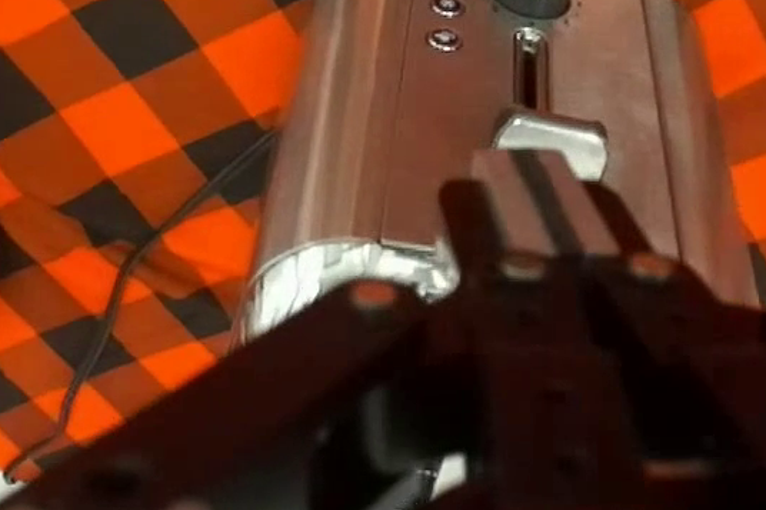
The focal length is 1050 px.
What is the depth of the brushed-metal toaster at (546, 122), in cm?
34.0
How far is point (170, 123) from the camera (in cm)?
47.9
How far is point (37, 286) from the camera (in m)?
0.555
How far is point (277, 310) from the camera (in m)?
0.292
